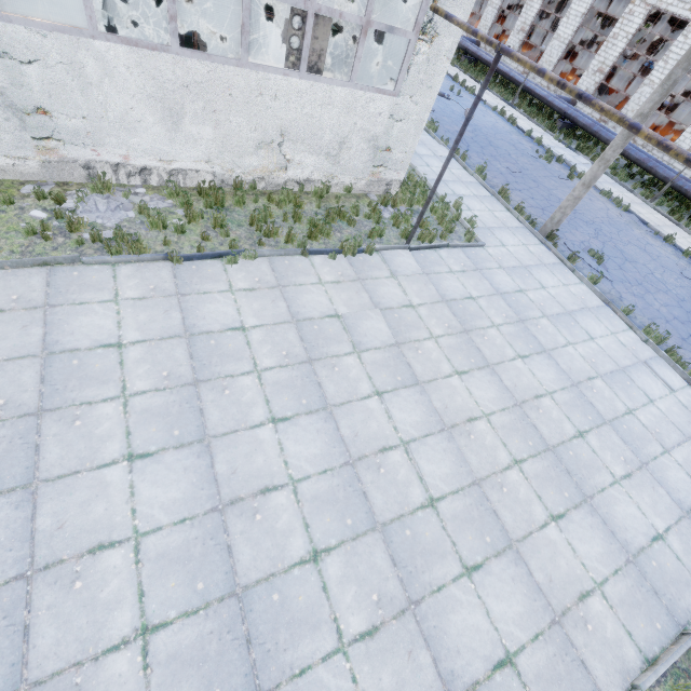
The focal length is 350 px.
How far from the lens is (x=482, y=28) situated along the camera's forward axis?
33.1 meters

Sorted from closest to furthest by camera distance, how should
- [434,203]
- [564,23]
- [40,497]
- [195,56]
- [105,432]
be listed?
[40,497] < [105,432] < [195,56] < [434,203] < [564,23]

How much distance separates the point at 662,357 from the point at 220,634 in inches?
486

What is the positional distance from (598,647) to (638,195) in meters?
23.1

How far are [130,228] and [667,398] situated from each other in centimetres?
1340

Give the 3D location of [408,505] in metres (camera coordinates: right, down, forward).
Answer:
(0.98, 2.48, 5.34)

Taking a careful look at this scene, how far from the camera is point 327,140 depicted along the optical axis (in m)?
9.26

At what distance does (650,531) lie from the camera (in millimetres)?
6223

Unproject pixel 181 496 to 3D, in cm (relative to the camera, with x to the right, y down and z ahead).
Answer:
(-218, 201, 460)

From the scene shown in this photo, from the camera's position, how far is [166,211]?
8.01 metres

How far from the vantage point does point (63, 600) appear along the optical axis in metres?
3.71

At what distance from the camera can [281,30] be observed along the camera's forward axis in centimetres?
748

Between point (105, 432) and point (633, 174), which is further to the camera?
point (633, 174)

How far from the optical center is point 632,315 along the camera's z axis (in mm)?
10898

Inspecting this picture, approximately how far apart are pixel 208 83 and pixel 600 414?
1116 cm

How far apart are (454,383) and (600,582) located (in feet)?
12.5

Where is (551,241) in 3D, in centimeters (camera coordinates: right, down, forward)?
(752, -381, 1262)

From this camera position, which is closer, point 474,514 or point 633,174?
point 474,514

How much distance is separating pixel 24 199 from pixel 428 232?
9.39 metres

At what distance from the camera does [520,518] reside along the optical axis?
18.7 feet

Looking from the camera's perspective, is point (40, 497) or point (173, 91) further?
point (173, 91)

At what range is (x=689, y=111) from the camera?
34500 mm

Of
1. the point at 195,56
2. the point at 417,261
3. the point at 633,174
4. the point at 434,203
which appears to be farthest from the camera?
the point at 633,174
